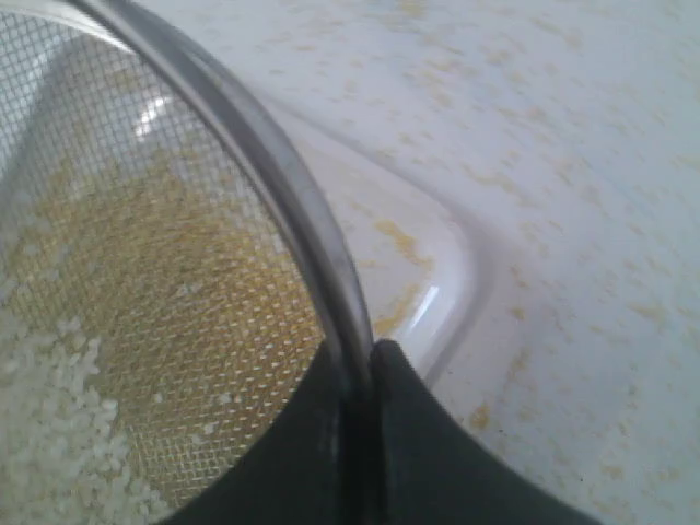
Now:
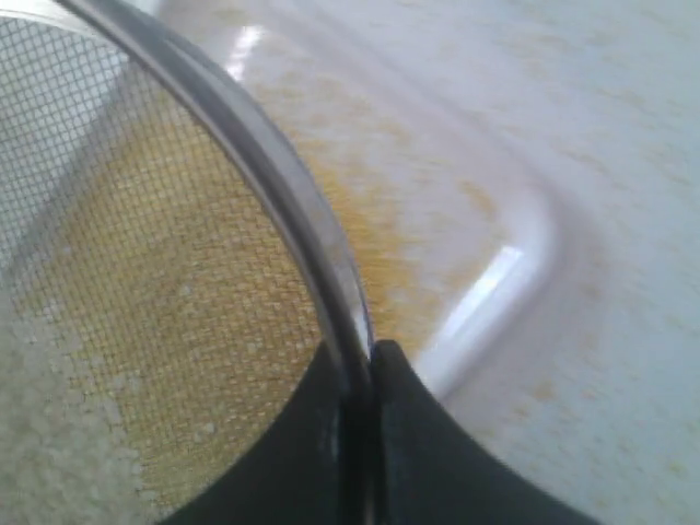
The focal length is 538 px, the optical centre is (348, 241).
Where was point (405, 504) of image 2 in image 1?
on the gripper
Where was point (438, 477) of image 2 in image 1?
on the gripper
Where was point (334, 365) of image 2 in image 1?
on the gripper
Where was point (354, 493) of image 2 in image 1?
on the gripper
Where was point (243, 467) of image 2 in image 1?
on the gripper
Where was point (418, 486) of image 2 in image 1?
on the gripper
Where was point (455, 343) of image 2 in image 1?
hidden
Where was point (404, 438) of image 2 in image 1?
on the gripper
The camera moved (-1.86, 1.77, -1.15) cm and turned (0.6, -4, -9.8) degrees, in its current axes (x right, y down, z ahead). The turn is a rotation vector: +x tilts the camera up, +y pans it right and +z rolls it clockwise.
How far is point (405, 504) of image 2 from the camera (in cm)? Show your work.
Same point in image 1: it moves with the camera, so can't triangulate
Depth by eye ≈ 6.1 cm
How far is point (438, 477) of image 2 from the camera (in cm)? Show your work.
Same point in image 1: it moves with the camera, so can't triangulate
Depth by eye ≈ 6.7 cm
